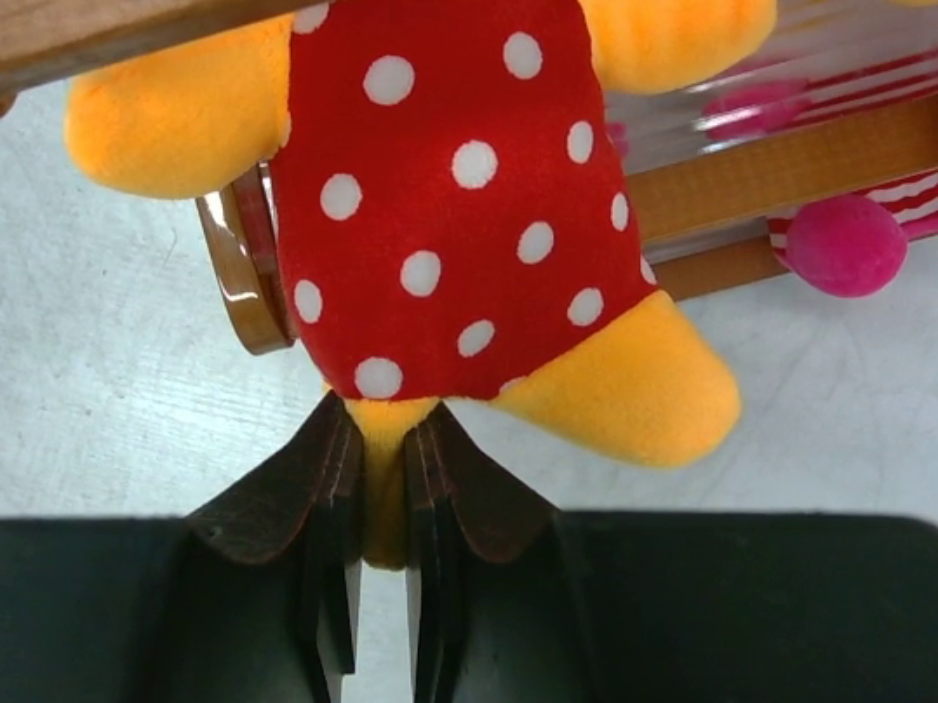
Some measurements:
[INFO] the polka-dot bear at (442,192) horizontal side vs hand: right
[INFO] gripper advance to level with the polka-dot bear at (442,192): 0.5 cm
